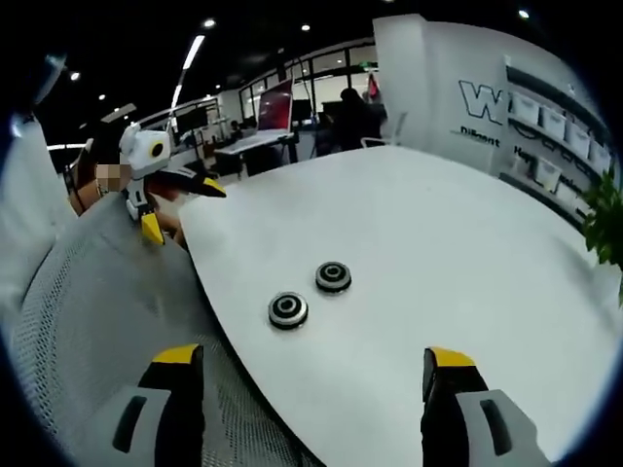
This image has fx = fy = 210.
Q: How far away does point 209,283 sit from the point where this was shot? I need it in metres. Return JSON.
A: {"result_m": 0.269}
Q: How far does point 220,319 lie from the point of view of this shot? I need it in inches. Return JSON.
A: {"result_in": 8.7}
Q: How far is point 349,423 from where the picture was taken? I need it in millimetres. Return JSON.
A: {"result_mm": 127}
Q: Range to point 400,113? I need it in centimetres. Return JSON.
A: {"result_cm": 167.2}
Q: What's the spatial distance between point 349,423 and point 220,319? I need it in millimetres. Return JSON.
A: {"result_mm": 183}
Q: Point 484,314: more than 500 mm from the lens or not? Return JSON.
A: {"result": false}
